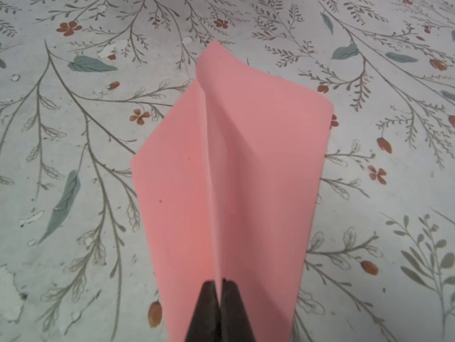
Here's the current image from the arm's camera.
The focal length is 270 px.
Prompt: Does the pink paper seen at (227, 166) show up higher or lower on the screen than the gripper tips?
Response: higher

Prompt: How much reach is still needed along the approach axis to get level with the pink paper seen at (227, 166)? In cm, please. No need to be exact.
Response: ~7cm

